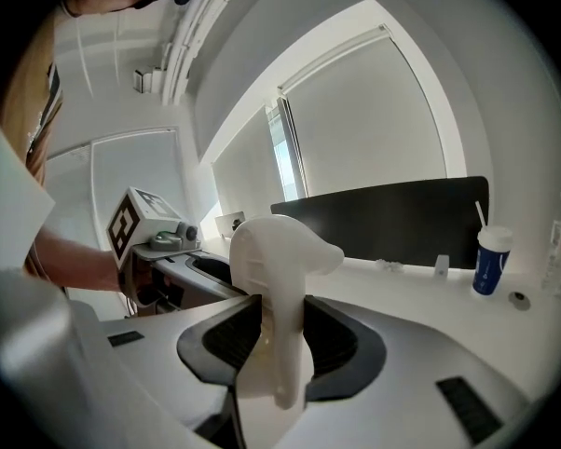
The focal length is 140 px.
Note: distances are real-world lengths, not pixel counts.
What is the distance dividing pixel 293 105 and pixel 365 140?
1.652 ft

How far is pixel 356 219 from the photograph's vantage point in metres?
0.414

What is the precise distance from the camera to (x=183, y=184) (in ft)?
4.992

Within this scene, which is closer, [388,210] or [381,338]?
[381,338]

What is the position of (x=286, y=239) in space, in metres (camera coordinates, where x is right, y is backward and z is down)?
(0.004, -0.096, 0.011)

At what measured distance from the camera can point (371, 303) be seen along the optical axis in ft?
0.925

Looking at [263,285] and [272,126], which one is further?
[272,126]

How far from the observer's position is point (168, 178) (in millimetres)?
1410

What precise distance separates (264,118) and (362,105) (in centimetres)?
65.1

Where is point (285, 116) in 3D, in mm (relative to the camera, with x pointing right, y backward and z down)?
(30, -779, -693)

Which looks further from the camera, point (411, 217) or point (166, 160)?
point (166, 160)

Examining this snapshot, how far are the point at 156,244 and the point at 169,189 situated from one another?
6.003 feet

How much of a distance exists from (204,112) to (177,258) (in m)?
1.893

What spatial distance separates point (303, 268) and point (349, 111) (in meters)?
0.769

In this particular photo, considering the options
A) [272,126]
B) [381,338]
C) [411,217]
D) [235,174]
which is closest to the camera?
[381,338]

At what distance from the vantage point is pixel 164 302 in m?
0.108

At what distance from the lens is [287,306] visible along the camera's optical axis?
0.289 ft

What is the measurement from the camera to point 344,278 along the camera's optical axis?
15.90 inches

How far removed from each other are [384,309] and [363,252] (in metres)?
0.205

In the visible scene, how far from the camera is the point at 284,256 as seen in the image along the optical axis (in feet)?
0.307

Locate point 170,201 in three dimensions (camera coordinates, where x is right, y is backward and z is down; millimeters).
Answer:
(-1319, -1434, -274)

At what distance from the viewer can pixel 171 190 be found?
1439mm

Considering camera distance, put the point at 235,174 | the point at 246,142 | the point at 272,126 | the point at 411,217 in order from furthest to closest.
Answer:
the point at 235,174, the point at 246,142, the point at 272,126, the point at 411,217
